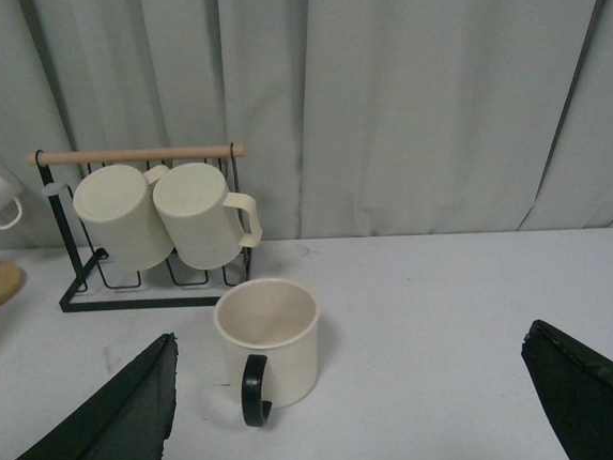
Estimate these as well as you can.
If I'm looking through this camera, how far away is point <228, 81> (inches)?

18.9 inches.

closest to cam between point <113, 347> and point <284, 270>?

Point <113, 347>.

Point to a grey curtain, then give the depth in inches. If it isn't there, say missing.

<405, 97>, 20.1 inches

